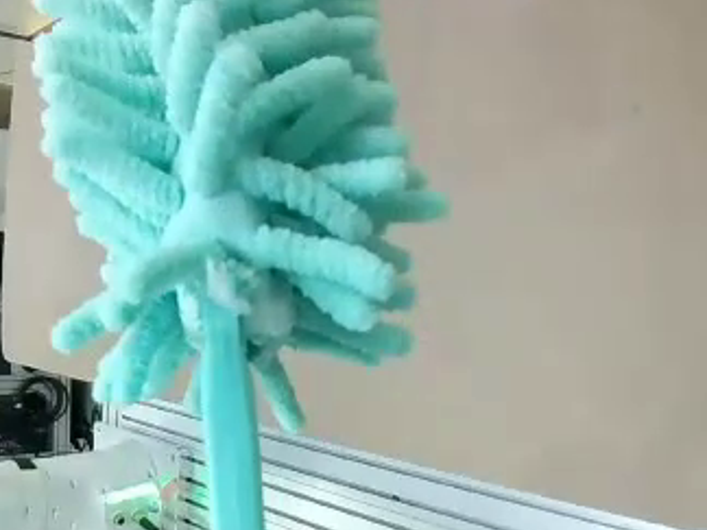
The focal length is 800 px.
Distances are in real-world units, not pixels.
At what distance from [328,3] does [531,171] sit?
0.470m

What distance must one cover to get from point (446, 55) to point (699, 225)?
272 mm

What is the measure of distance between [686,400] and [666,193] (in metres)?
0.137

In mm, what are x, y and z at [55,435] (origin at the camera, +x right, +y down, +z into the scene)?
(-967, 545, 2424)

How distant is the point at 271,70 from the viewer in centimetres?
14.4

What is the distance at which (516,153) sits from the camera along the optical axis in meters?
0.615

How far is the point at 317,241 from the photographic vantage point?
0.454ft

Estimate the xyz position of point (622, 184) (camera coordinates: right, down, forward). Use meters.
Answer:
(0.190, -0.060, 0.541)

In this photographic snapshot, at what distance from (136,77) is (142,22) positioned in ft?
0.037

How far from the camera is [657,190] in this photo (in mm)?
521

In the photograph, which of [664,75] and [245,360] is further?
[664,75]

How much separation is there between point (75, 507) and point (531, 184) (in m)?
0.705

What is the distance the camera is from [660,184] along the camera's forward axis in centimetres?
52.0

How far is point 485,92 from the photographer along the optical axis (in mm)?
639

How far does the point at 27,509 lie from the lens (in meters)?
0.887

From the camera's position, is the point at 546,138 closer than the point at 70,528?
Yes

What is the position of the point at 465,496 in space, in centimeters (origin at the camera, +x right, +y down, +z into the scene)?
(10.7, 20.6, 70.1)

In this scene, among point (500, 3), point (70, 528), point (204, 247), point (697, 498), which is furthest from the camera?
point (70, 528)

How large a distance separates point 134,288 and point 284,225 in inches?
1.13

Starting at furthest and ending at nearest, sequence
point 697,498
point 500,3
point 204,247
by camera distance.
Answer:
point 500,3 > point 697,498 > point 204,247

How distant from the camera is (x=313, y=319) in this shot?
0.486ft

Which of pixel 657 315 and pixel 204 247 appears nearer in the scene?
pixel 204 247

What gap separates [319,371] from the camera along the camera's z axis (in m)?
0.772
